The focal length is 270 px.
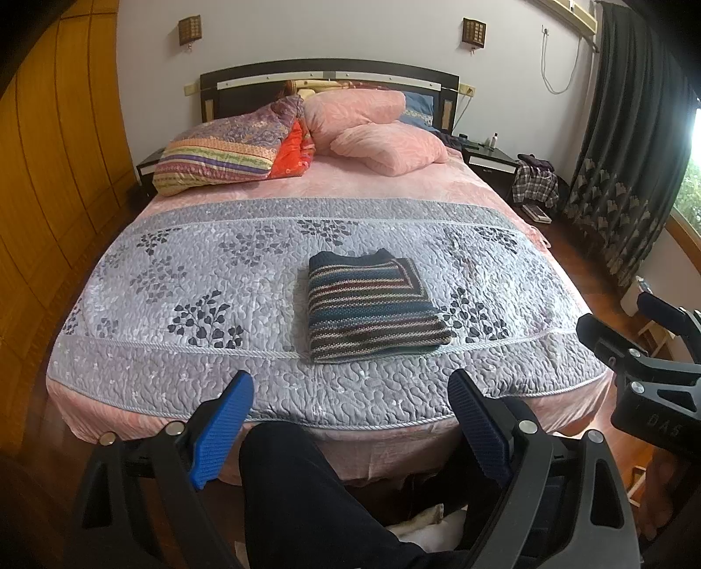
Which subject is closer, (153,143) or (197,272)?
(197,272)

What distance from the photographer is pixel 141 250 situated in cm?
63.7

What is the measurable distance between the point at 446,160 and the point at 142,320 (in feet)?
5.223

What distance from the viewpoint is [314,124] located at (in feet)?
3.516

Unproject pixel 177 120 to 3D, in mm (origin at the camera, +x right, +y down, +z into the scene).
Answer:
(-1430, -1461, 1528)

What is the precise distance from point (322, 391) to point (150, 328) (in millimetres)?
389

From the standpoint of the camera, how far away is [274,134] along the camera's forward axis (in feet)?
3.044

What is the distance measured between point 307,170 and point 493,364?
3.488ft

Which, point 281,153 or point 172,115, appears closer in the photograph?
point 281,153

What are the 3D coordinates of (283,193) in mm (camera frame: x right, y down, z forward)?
(-248, -384, 930)

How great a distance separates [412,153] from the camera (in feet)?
3.512

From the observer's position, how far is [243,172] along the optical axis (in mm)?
901

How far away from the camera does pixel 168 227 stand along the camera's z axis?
74.2cm

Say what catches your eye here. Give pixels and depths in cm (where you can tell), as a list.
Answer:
- plaid garment (537,184): 187.1 cm
- folded patterned quilt (228,153): 85.1 cm
- wooden wardrobe (53,175)
- grey quilted bedspread (197,272): 57.4 cm
- nightstand (491,160): 165.9 cm
- striped knitted sweater (373,307)

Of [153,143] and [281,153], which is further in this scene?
[153,143]

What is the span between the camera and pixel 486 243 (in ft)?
2.543

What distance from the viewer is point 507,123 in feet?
5.616

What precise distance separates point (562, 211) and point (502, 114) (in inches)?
47.17
